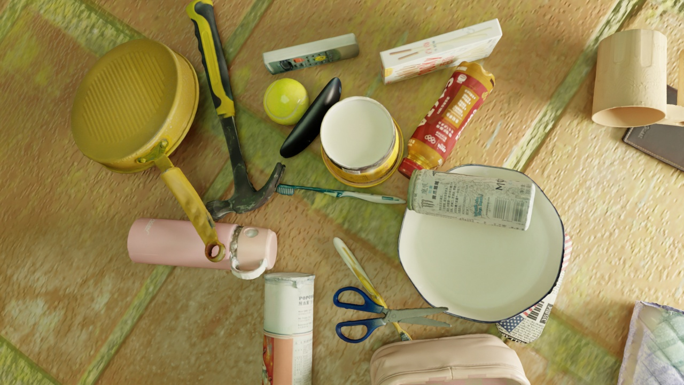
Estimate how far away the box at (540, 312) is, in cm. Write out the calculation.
Edges: (571, 241), (500, 333)
Real span across the view: about 15.7 cm
Apparent span = sqrt((571 - 500)^2 + (333 - 241)^2) = 116 px
Focal length: about 490 px
Distance = focal length * real span / apparent span = 490 * 15.7 / 116 = 66.3 cm
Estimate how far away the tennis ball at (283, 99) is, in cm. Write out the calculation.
Edges: (286, 78), (286, 125)
Real span across the view: about 6.7 cm
Apparent span = 125 - 78 = 47 px
Distance = focal length * real span / apparent span = 490 * 6.7 / 47 = 69.9 cm
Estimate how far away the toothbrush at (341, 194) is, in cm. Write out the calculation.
Edges: (276, 189), (405, 200)
Real span across the view: about 18.6 cm
Apparent span = sqrt((405 - 276)^2 + (200 - 189)^2) = 129 px
Distance = focal length * real span / apparent span = 490 * 18.6 / 129 = 70.7 cm
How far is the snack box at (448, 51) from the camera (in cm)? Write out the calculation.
Edges: (382, 69), (502, 35)
Real span across the view: about 16.9 cm
Apparent span = sqrt((502 - 382)^2 + (69 - 35)^2) = 125 px
Distance = focal length * real span / apparent span = 490 * 16.9 / 125 = 66.2 cm
